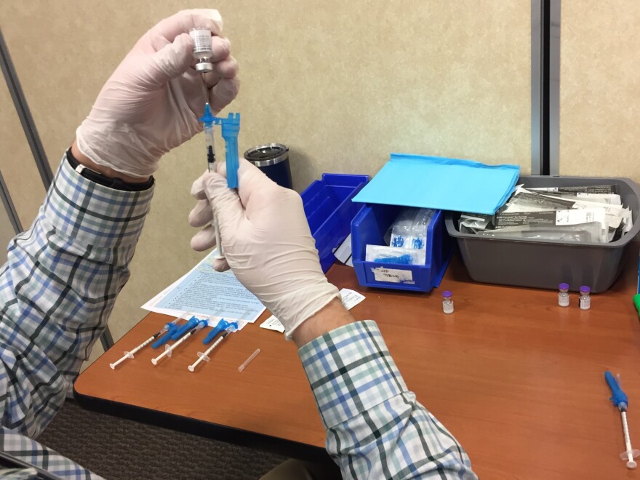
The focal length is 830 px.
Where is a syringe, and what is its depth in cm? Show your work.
Position in the image: (212, 167)
Opposite edges: (206, 103), (219, 257)
Size in the image = sqrt((219 - 206)**2 + (257 - 103)**2) = 155 px
Real size ~ 13.3 cm
Distance = focal length * real size / size in the image = 830 * 13.3 / 155 = 71.2 cm
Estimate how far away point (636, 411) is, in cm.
66.4
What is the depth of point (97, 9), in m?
1.045
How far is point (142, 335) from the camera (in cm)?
84.5
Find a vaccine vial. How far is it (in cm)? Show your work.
Position in the image: (202, 49)
Opposite edges: (199, 27), (205, 73)
Size in the image = sqrt((205 - 199)**2 + (73 - 27)**2) = 46 px
Real size ~ 3.7 cm
Distance = focal length * real size / size in the image = 830 * 3.7 / 46 = 66.8 cm
